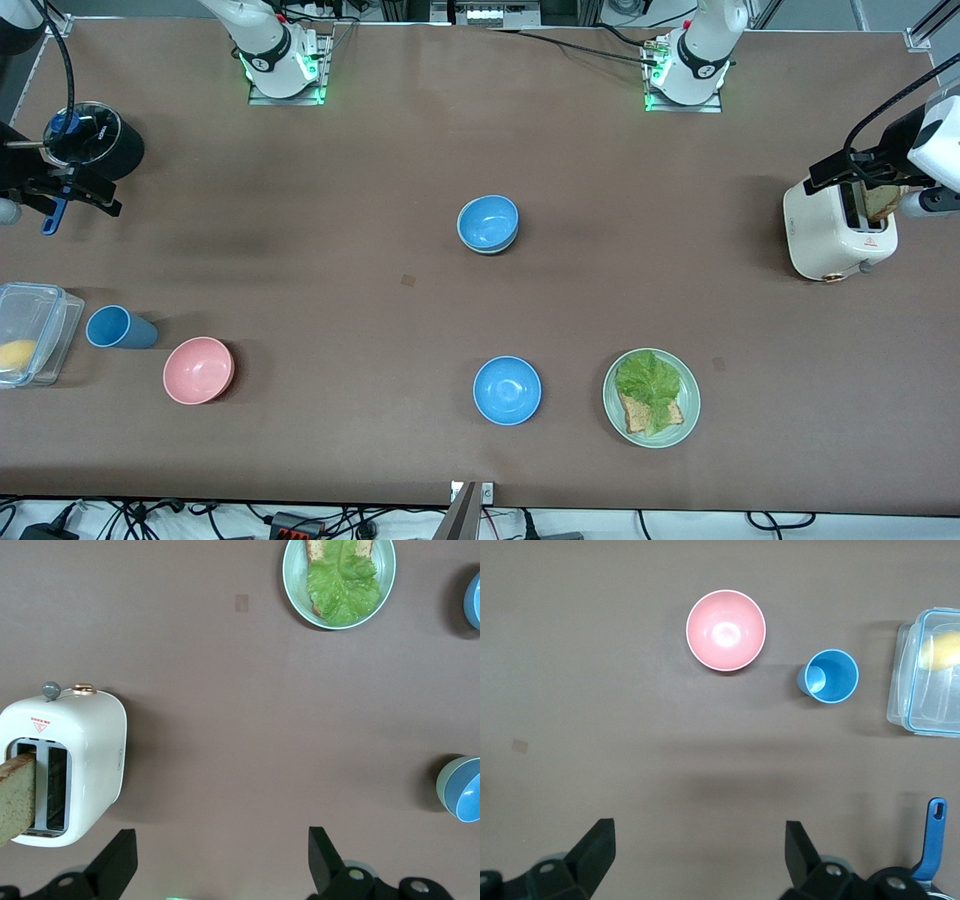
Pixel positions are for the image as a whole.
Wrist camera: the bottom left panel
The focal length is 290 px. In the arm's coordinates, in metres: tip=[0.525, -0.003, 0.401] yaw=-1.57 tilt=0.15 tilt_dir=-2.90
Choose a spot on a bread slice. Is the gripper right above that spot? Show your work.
Bread slice: at (17, 795)
Going straight down, the gripper lands at: (229, 706)
Error right in the image ≈ -0.287 m
Error up in the image ≈ -0.080 m
Image right, in the arm's axes = (cos(yaw), sin(yaw)) = (cos(-1.57), sin(-1.57)) = (0.001, -1.000)
Image up, in the arm's axes = (-sin(yaw), cos(yaw)) = (1.000, 0.001)
Move = error right · image right + error up · image up = -0.287 · (0.001, -1.000) + (-0.080) · (1.000, 0.001) = (-0.080, 0.287) m
Goal = tip + move = (0.525, -0.003) + (-0.080, 0.287) = (0.445, 0.284) m
Length of the move = √((-0.080)² + 0.287²) = 0.298 m
Lined up (within 0.02 m)? 0.298 ≥ 0.02, so no
